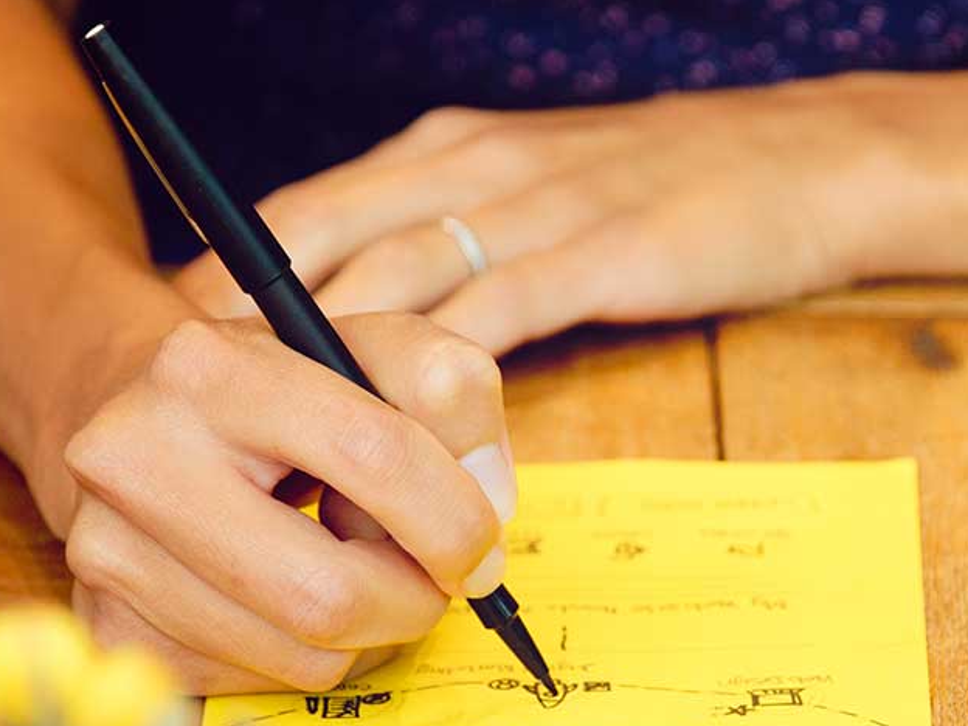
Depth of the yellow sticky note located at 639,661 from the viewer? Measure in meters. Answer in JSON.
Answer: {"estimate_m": 0.513}
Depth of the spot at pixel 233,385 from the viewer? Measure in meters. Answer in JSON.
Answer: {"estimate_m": 0.478}
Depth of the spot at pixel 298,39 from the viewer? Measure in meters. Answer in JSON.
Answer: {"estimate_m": 0.736}
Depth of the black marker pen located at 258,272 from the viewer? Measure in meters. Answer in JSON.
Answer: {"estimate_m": 0.489}
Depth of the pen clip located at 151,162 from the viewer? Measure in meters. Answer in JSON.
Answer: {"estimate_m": 0.490}
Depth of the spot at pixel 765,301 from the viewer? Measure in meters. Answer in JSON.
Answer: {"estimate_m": 0.604}
